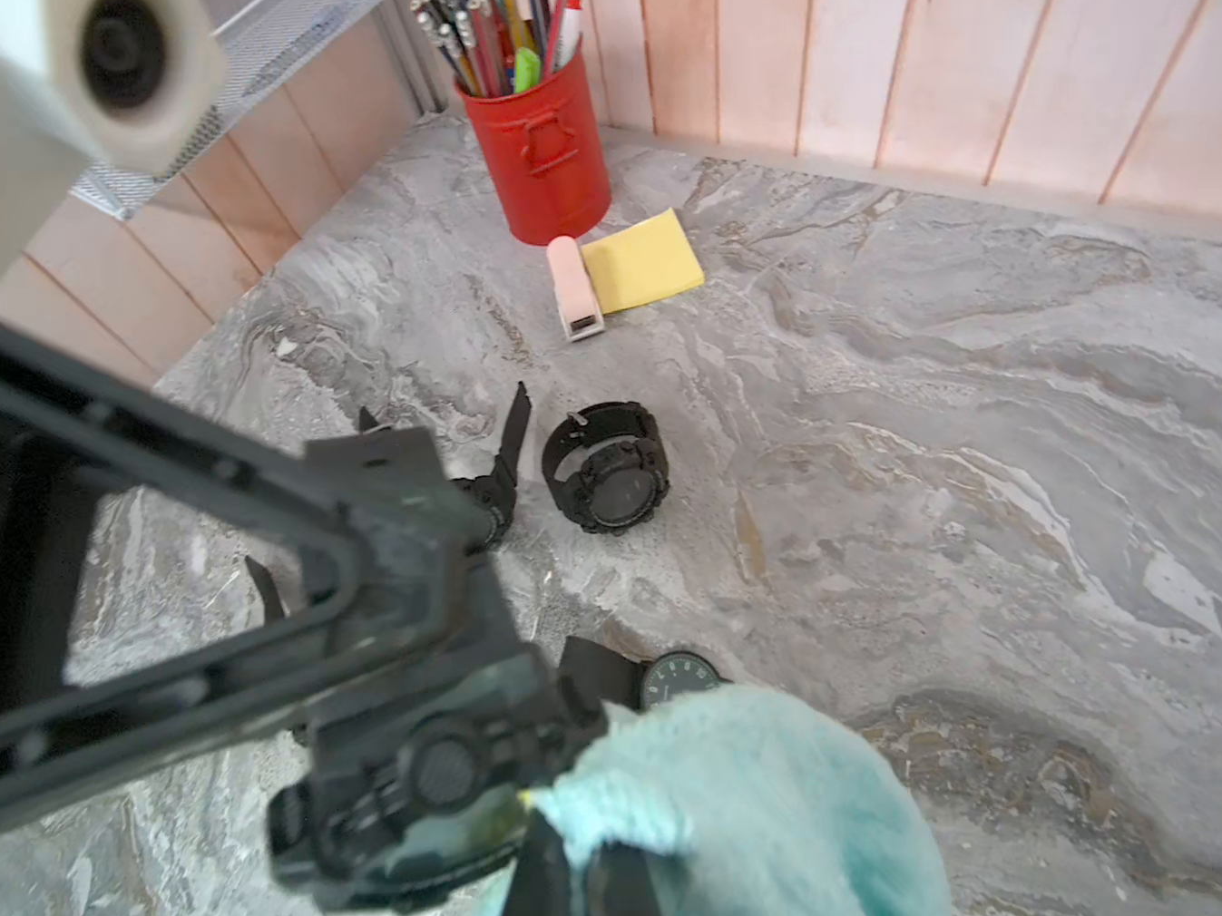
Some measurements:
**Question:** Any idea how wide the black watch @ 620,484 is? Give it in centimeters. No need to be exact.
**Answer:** 7

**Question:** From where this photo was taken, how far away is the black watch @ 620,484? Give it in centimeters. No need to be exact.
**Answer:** 33

